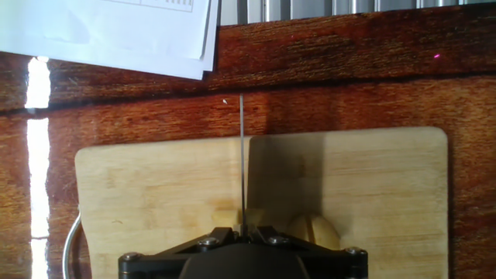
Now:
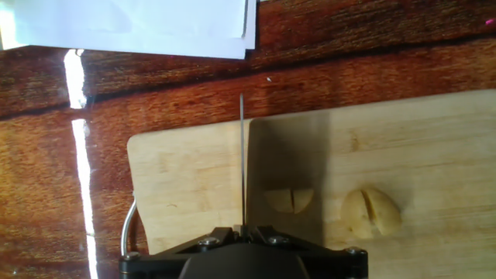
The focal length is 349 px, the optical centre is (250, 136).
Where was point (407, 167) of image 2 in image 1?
[349, 195]
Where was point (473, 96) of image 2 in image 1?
[412, 132]
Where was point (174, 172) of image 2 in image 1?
[122, 188]
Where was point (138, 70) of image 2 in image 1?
[92, 81]
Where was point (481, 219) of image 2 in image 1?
[414, 248]
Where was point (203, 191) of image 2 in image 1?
[151, 209]
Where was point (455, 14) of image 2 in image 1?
[401, 54]
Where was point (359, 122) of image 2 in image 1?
[307, 150]
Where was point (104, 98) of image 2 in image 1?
[55, 107]
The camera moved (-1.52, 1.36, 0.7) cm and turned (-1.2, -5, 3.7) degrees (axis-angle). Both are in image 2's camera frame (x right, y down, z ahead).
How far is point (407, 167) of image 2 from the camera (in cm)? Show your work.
In image 1: (349, 195)
Lens distortion: small
With the camera's turn undone = (349, 195) rotated by (1.2, 5, -3.7) degrees = (386, 181)
Shift in x = 386 - 407 = -21 px
Pixels from centre = 386 - 250 = 136 px
Depth = (focal length * move right - pixels from centre * move ahead) / shift = (349 * (-1.52) - 136 * 0.7) / (-21) = (-530.48 - 95.2) / (-21) = -625.68 / (-21) = 29.8 cm
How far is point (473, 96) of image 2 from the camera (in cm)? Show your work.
In image 1: (412, 132)
Lens distortion: small
With the camera's turn undone = (412, 132) rotated by (1.2, 5, -3.7) degrees = (450, 112)
Shift in x = 450 - 473 = -23 px
Pixels from centre = 450 - 250 = 200 px
Depth = (focal length * move right - pixels from centre * move ahead) / shift = (349 * (-1.52) - 200 * 0.7) / (-23) = (-530.48 - 140) / (-23) = -670.48 / (-23) = 29.2 cm
